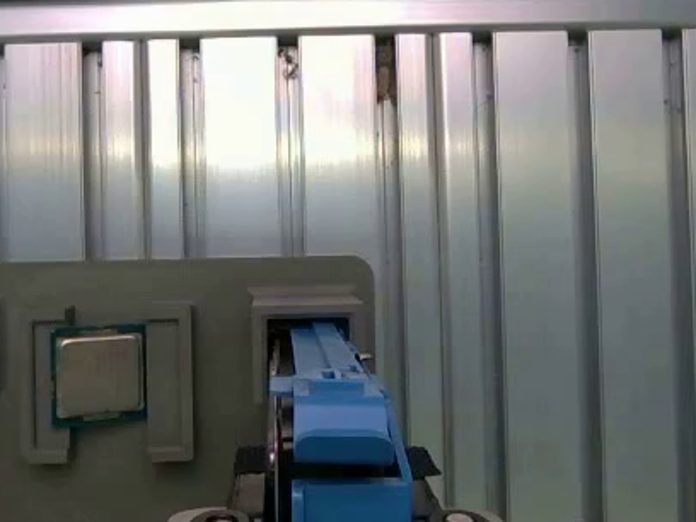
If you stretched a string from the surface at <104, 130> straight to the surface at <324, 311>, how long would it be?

about 12.0 cm

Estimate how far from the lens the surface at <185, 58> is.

about 27.1 cm

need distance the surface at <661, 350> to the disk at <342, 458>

about 21.4 cm

